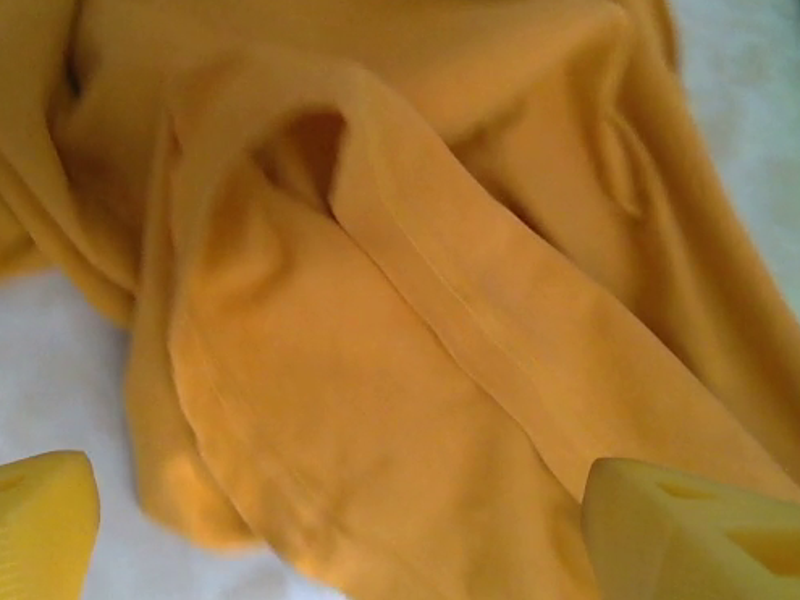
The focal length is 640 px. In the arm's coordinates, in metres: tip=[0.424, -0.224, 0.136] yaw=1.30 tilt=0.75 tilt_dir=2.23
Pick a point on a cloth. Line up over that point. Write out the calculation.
Cloth: pixel (172, 117)
Where the gripper would land: (174, 415)
Error right in the picture ≈ -0.006 m
Error up in the picture ≈ 0.081 m
Picture right, in the arm's axes = (cos(yaw), sin(yaw)) = (cos(1.30), sin(1.30)) = (0.267, 0.964)
Picture up, in the arm's axes = (-sin(yaw), cos(yaw)) = (-0.964, 0.267)
Move = error right × picture right + error up × picture up = -0.006 × (0.267, 0.964) + 0.081 × (-0.964, 0.267) = (-0.080, 0.016) m
New position = tip + move = (0.424, -0.224) + (-0.080, 0.016) = (0.344, -0.208) m
Distance to move = √((-0.080)² + 0.016²) = 0.082 m
Already lined up (within 0.02 m)? 0.082 ≥ 0.02, so no
